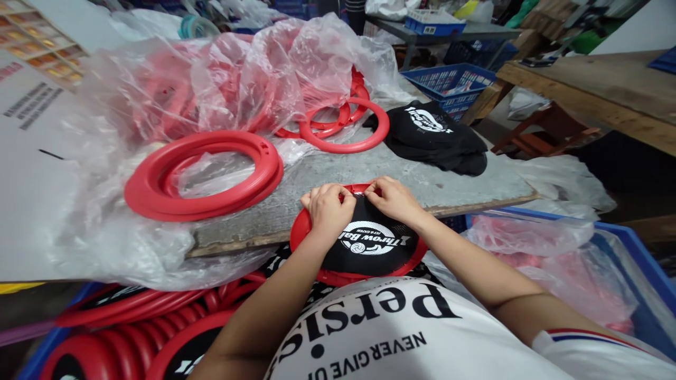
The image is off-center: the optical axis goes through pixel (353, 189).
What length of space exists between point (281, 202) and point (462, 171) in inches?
19.02

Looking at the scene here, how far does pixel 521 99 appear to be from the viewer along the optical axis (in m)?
1.713

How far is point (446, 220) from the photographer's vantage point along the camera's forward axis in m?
0.833

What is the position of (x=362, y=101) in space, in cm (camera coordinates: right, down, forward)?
(3.1, -39.7, 56.4)

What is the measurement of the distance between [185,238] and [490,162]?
78.9cm

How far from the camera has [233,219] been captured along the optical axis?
38.2 cm

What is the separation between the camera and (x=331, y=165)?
0.480m

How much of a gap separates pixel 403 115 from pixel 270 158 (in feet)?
1.375

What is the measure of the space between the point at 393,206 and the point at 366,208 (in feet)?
0.251

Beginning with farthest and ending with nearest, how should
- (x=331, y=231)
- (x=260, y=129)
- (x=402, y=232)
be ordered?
(x=260, y=129)
(x=402, y=232)
(x=331, y=231)

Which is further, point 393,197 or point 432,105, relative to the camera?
point 432,105

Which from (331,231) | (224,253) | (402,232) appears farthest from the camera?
(224,253)

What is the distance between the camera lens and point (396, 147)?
49.3 cm

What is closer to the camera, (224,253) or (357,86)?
(224,253)

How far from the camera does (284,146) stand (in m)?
0.502

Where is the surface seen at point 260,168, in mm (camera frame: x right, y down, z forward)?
(-208, -62, 370)

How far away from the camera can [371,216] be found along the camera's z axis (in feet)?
1.126

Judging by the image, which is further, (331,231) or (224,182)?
(224,182)

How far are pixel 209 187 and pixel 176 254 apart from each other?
0.669 ft

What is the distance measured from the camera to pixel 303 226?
1.096 feet

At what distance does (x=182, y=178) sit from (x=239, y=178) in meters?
0.135

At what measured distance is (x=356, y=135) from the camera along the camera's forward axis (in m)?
0.564

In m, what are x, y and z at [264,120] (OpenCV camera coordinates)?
(-0.244, -0.252, 0.455)
